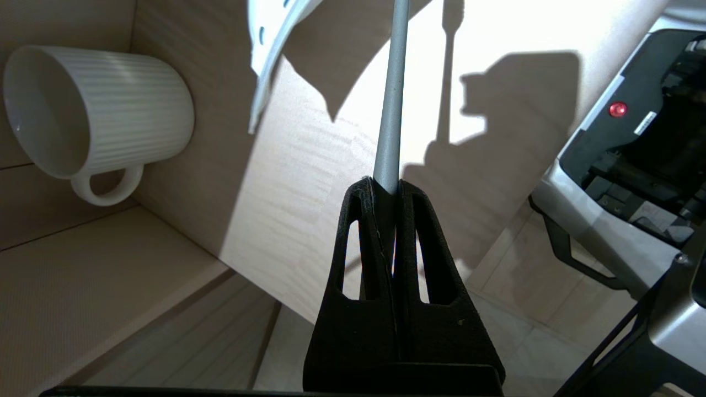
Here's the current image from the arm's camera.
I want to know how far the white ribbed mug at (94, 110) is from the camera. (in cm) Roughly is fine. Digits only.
23
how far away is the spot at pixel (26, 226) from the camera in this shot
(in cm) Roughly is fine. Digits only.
29
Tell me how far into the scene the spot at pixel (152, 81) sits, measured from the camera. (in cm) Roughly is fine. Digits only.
28
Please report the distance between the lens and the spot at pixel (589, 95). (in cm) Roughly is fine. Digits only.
21
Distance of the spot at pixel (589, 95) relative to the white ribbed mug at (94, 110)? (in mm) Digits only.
310
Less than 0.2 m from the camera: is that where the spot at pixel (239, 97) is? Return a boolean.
False
